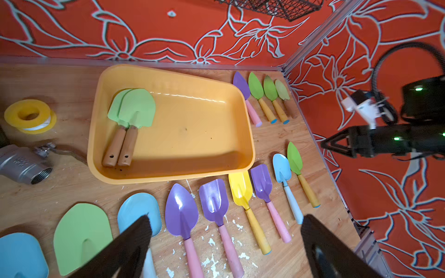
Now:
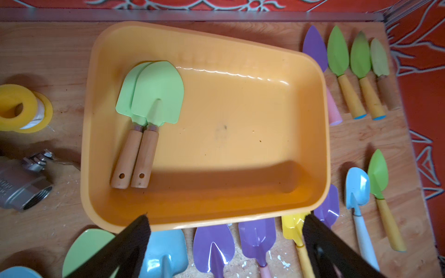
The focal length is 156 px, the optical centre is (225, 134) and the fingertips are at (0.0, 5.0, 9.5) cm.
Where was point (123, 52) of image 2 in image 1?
[115, 82]
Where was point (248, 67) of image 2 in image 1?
[198, 93]
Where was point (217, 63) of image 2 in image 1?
[178, 90]
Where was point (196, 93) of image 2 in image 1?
[164, 108]
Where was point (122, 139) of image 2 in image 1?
[111, 135]
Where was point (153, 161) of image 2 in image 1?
[134, 149]
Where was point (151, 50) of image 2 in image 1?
[133, 81]
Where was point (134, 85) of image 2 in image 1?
[120, 102]
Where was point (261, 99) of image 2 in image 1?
[209, 112]
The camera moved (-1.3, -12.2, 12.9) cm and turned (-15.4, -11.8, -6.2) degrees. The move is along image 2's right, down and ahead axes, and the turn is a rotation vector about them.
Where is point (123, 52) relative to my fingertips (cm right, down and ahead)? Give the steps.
Same point in image 1: (115, 82)
Lens distortion: small
With the camera's turn undone = (115, 82) rotated by (15.4, 11.8, 6.2) degrees = (155, 28)
Disparity in x = 155 - 123 = 32 px
Pixels from centre = 155 - 225 = -70 px
Depth = (focal length * move right - pixels from centre * move ahead) / disparity = (156 * (-1.3) - (-70) * 12.9) / 32 = (-202.8 - (-903)) / 32 = 700.2 / 32 = 21.9 cm
Right of the camera ~ -14.3 cm
Down from the camera ~ -10.7 cm
From the fingertips = (right, down, depth) - fingertips = (-14.3, -10.7, 21.9) - (0.0, 5.0, 9.5) = (-14.3, -15.7, 12.4) cm
Is that point where the fingertips would close? no
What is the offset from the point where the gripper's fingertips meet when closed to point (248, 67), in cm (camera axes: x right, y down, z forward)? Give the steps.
Same point in image 1: (198, 93)
Lens distortion: small
With the camera's turn undone = (198, 93) rotated by (15.4, 11.8, 6.2) degrees = (237, 43)
Disparity in y = 43 - 67 = -24 px
Pixels from centre = 43 - 134 = -91 px
Depth = (focal length * move down - pixels from centre * move ahead) / disparity = (156 * (-12.2) - (-91) * 12.9) / (-24) = (-1903.2 - (-1173.9)) / (-24) = -729.3 / (-24) = 30.4 cm
Right of the camera ~ 4.5 cm
Down from the camera ~ -12.1 cm
From the fingertips = (right, down, depth) - fingertips = (4.5, -12.1, 30.4) - (0.0, 5.0, 9.5) = (4.5, -17.1, 20.9) cm
Is that point where the fingertips would close? no
